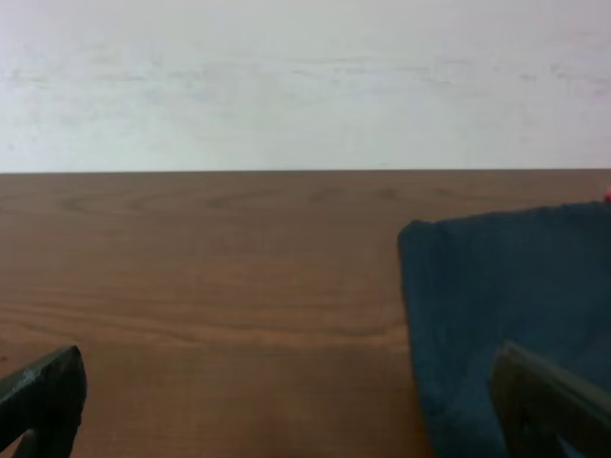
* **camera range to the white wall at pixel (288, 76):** 54.7 centimeters
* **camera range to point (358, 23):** 51.5 centimeters
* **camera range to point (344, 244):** 43.6 centimeters
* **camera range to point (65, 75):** 54.7 centimeters
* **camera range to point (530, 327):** 29.9 centimeters
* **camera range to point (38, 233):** 45.9 centimeters
